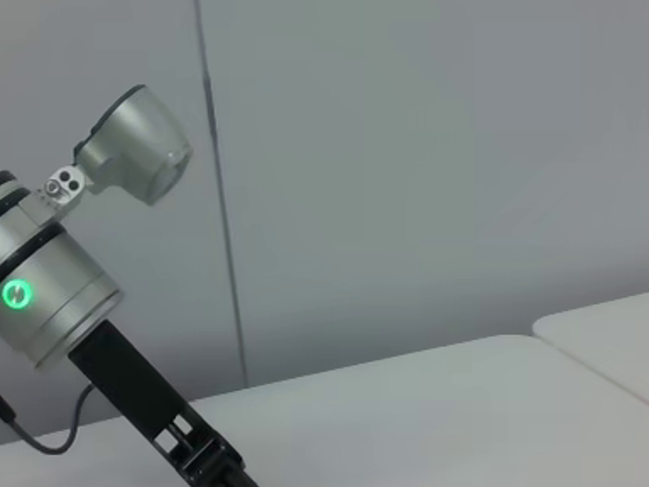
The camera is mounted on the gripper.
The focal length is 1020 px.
| the spot at pixel (492,229) distance to camera | 84.8 centimetres. |
| the grey wall at (426,60) depth (from camera) | 78.8 centimetres. |
| the spot at pixel (252,68) compared to the spot at pixel (12,234), nearer | The spot at pixel (12,234). |
| the spot at pixel (249,190) depth (from camera) | 78.5 centimetres. |
